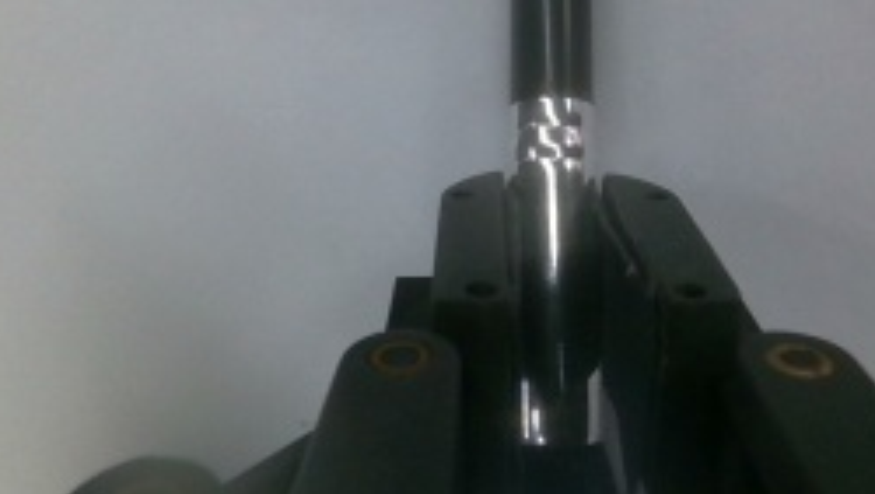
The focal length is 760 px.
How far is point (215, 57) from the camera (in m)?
0.131
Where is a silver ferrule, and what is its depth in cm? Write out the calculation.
Pixel: (551, 173)
Opposite edges: (549, 99), (563, 442)
Apparent size = sqrt((563 - 549)^2 + (442 - 99)^2) = 343 px
Real size: about 4.0 cm
Depth = focal length * real size / apparent size = 760 * 4.0 / 343 = 8.9 cm
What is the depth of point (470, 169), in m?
0.120
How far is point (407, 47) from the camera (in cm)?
12.5
